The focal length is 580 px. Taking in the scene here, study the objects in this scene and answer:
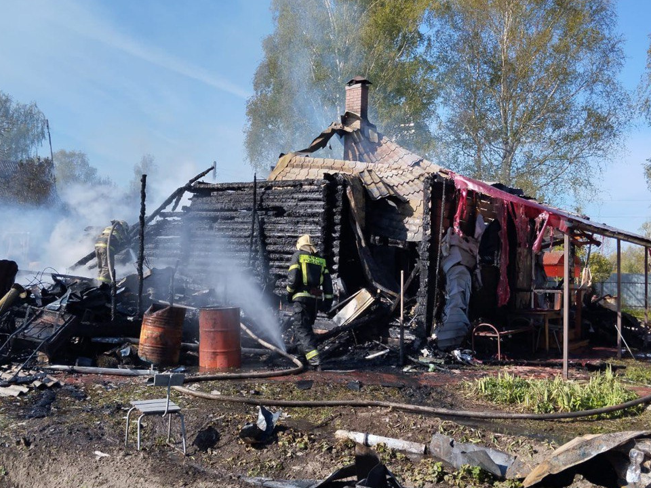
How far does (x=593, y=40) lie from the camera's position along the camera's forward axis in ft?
81.5

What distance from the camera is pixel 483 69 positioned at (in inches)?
1028

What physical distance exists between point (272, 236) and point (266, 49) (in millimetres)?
19424

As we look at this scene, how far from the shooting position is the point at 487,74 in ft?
85.6

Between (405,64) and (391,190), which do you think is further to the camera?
(405,64)

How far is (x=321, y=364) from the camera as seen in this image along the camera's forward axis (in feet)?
31.2

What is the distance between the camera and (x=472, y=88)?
86.8ft

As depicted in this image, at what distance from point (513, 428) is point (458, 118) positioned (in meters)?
22.4

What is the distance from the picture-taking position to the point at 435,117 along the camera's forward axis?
28.0 meters

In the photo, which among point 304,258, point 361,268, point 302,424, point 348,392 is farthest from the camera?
point 361,268

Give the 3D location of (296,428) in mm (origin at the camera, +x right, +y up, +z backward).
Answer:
(-304, -1890, -5941)

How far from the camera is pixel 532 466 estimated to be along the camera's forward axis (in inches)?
185

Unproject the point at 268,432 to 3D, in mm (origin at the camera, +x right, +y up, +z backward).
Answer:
(-555, -1817, -5596)

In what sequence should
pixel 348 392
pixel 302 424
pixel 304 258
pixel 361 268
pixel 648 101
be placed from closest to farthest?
1. pixel 302 424
2. pixel 348 392
3. pixel 304 258
4. pixel 361 268
5. pixel 648 101

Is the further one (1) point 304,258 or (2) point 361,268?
(2) point 361,268

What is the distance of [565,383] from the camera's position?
25.6 feet

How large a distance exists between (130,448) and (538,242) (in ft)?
24.1

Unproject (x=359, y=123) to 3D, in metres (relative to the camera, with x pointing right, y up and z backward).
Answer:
(0.98, 3.57, -17.24)

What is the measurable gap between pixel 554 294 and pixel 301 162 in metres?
7.45

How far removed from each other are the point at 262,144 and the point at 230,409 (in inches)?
1013

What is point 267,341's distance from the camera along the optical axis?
10.7m

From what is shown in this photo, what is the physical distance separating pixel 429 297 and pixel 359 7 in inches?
786
